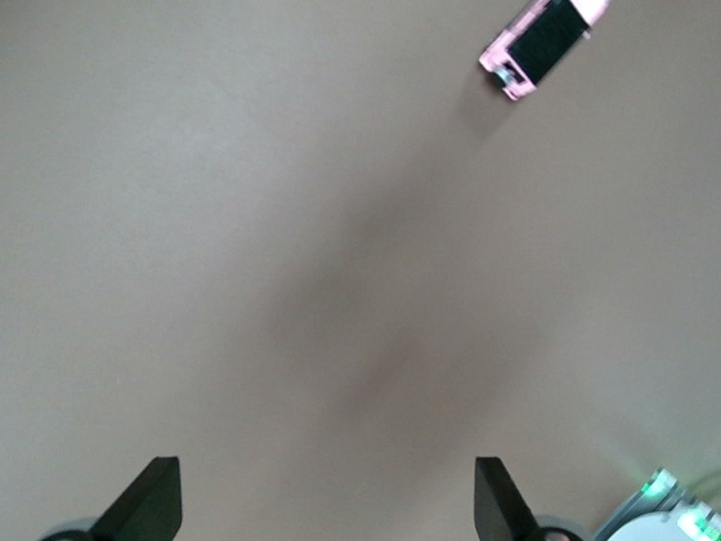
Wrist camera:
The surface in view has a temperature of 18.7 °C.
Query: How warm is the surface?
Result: 18.7 °C
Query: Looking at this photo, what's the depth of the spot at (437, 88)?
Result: 0.453m.
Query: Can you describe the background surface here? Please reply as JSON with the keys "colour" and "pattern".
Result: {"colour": "greyish beige", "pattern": "plain"}
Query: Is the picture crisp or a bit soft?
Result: A bit soft, with blurry shadows
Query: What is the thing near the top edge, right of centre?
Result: It's a pink object with a dark rectangular panel, perhaps a small device or toy vehicle.
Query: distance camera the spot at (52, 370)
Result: 0.447m.
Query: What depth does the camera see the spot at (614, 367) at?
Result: 0.555m.
